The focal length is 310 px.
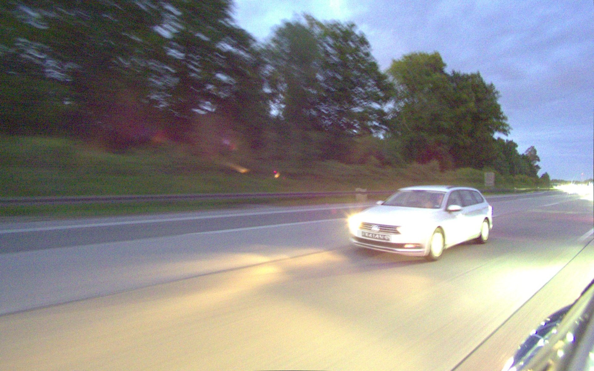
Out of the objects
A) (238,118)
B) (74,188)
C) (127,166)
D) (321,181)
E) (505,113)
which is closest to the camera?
(74,188)

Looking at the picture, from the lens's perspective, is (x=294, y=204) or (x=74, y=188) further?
(x=294, y=204)

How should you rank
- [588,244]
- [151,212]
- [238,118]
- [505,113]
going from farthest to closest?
[505,113], [238,118], [151,212], [588,244]

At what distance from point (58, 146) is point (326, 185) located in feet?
66.8

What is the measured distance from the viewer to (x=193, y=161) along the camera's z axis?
22.2 m

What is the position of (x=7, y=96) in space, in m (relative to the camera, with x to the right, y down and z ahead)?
(-17.79, -5.15, 19.16)

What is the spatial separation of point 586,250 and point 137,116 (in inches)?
1204

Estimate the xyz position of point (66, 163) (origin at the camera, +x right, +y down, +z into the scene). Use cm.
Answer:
(-1254, -99, 1695)

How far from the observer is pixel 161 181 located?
63.2ft

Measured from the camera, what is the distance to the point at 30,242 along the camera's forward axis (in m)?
7.62

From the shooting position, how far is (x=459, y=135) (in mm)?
65206

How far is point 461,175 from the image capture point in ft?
176

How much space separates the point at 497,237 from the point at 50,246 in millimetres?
11255

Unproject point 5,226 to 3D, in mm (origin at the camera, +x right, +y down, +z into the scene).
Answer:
(-9819, 1452, 10490)

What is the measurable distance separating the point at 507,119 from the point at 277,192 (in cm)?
7062

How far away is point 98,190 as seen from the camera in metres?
16.6

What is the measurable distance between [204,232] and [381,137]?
188 feet

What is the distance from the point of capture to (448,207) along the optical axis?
21.5ft

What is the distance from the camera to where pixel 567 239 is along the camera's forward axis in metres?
8.26

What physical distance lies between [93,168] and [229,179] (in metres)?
8.55

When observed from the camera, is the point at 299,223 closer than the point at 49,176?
Yes

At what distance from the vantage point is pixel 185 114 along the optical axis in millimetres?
29920
